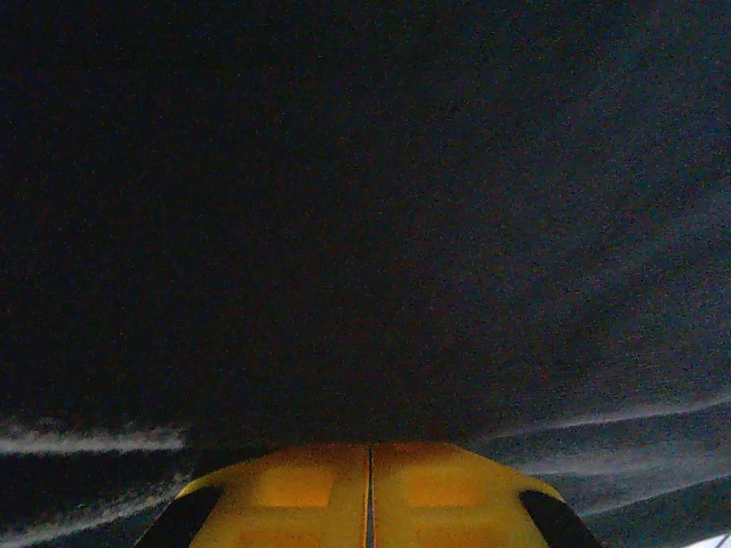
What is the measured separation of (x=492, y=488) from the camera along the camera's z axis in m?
0.065

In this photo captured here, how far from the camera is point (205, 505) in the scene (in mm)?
61

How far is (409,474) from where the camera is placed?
7.0 centimetres

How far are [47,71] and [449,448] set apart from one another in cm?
7.6

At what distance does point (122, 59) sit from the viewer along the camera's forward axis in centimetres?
4.9

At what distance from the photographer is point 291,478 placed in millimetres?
70

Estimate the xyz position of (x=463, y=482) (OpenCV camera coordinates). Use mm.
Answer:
(15, 32, 70)

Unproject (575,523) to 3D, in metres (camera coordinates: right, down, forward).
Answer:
(0.027, 0.031, 0.057)

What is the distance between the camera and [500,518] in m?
0.058

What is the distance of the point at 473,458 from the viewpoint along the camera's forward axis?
0.073 m

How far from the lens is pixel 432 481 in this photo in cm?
7.1

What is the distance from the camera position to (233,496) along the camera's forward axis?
63mm

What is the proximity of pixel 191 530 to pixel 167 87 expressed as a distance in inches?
2.10

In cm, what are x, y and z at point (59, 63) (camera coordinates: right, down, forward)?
(-3.2, -2.3, 4.8)
